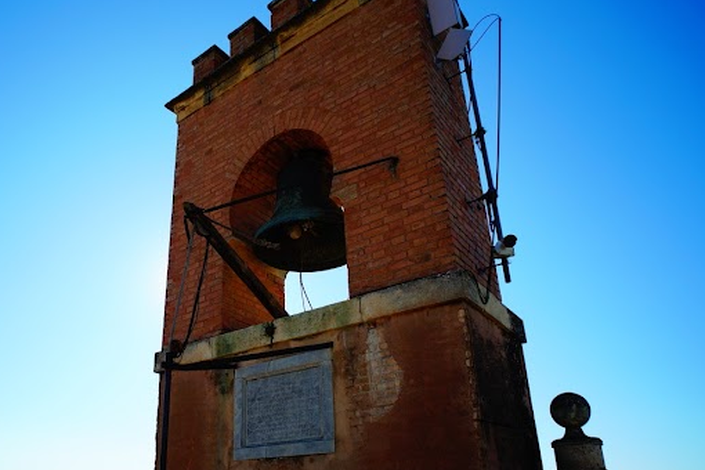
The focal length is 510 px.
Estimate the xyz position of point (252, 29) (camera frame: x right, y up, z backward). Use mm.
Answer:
(-1331, 2611, -6787)

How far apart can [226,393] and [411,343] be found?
1.85m

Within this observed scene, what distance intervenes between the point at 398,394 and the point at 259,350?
4.67 ft

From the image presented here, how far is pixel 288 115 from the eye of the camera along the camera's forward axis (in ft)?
18.8

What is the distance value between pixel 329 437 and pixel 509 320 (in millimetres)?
1879

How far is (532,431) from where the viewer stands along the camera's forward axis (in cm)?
433

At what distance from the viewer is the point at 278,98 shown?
5.95m

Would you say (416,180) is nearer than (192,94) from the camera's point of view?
Yes

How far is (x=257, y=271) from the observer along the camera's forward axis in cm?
562

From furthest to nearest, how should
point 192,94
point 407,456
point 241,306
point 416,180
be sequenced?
point 192,94 > point 241,306 > point 416,180 > point 407,456

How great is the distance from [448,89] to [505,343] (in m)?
2.51

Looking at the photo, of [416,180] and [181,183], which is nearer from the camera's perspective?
[416,180]

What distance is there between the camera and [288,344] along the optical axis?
14.4 feet

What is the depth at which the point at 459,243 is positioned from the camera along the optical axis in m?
4.22

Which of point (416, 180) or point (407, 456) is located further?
point (416, 180)

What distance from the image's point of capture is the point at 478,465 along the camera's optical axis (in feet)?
10.9

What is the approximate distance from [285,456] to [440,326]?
1.64 meters

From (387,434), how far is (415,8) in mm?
4021

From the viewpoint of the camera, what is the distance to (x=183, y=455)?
446cm

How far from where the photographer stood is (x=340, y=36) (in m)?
5.77

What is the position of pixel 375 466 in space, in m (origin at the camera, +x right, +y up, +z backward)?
(0.16, -1.69, -3.61)

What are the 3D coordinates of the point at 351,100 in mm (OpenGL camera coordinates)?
(-47, 1309, -5289)

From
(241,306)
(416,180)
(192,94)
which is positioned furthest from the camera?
(192,94)
